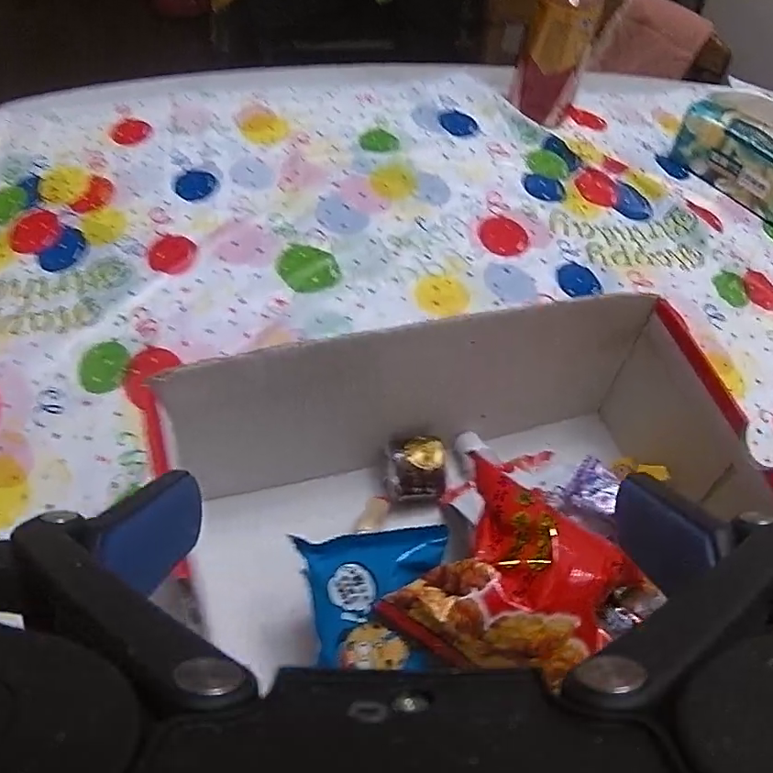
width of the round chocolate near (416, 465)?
3.3 centimeters.
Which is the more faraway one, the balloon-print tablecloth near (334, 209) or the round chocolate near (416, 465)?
The balloon-print tablecloth.
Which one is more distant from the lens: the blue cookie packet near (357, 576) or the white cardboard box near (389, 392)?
The white cardboard box.
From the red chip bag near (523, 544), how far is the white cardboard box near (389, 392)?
11.4 centimeters.
